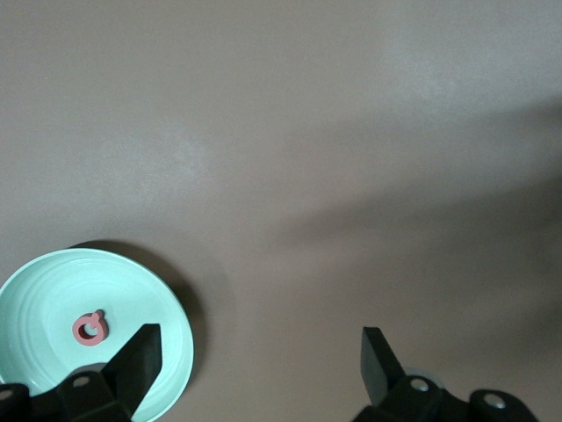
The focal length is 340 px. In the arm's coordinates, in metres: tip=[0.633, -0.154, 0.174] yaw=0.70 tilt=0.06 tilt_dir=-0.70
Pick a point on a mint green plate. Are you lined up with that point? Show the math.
Mint green plate: at (65, 285)
Going straight down, the gripper lands at: (271, 250)
Offset right in the image ≈ -0.208 m
Offset up in the image ≈ -0.031 m
Image right, in the arm's axes = (cos(yaw), sin(yaw)) = (cos(0.70), sin(0.70)) = (0.765, 0.644)
Image up, in the arm's axes = (-sin(yaw), cos(yaw)) = (-0.644, 0.765)
Move = offset right * image right + offset up * image up = -0.208 * (0.765, 0.644) + (-0.031) * (-0.644, 0.765) = (-0.139, -0.158) m
Target = tip + move = (0.633, -0.154) + (-0.139, -0.158) = (0.494, -0.312) m
Distance to move = sqrt((-0.139)^2 + (-0.158)^2) = 0.210 m
Lined up (within 0.02 m)? 0.210 >= 0.02, so no
